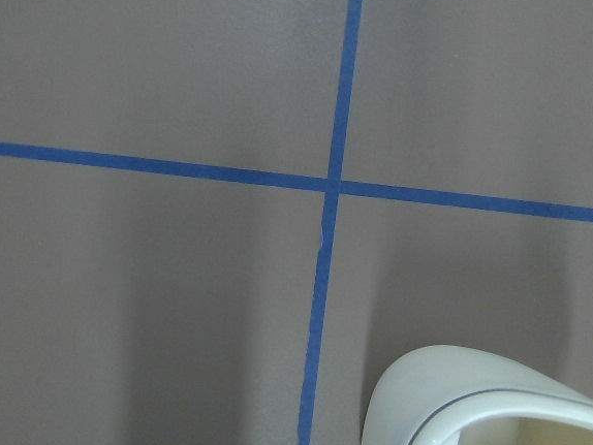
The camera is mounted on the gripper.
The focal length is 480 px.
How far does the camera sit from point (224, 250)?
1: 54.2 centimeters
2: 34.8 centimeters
2: 34.8 centimeters
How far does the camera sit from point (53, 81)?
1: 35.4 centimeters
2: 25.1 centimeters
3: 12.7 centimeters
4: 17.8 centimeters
1: 35.4 centimeters
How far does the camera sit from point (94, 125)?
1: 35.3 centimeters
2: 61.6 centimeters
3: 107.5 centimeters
1: 35.3 centimeters
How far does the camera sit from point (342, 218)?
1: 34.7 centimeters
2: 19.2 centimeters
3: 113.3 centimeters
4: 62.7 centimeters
1: 34.7 centimeters
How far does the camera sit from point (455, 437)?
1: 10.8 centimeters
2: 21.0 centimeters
2: 21.0 centimeters
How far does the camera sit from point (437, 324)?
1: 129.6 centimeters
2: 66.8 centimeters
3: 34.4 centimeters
3: 34.4 centimeters
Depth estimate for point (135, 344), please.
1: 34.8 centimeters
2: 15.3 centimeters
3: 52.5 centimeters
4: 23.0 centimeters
1: 34.8 centimeters
